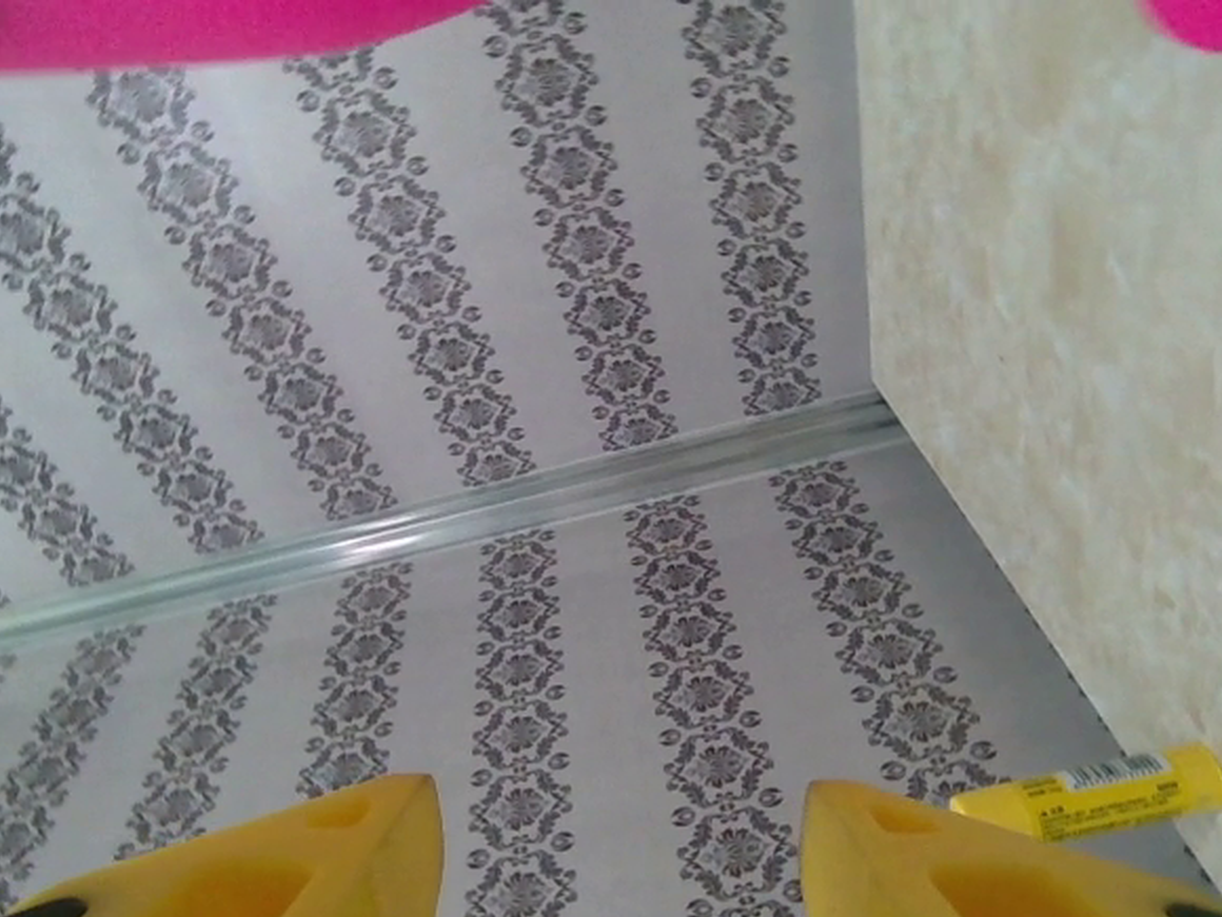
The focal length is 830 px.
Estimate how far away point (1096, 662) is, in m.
0.414
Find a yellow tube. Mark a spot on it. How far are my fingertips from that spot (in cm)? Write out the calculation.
Where the fingertips would meet: pixel (620, 815), depth ≈ 9.4 cm
Yellow tube: pixel (1126, 791), depth ≈ 33.2 cm
Forward = object depth − fingertip depth = 33.2 − 9.4 = 23.8 cm
Right of the fingertips ≈ 20.7 cm
Down from the fingertips ≈ 7.8 cm
Distance = √(forward² + right² + down²) = √(23.8² + 20.7² + 7.8²) = 32.5 cm
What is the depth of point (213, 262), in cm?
63.0
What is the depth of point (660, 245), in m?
0.653
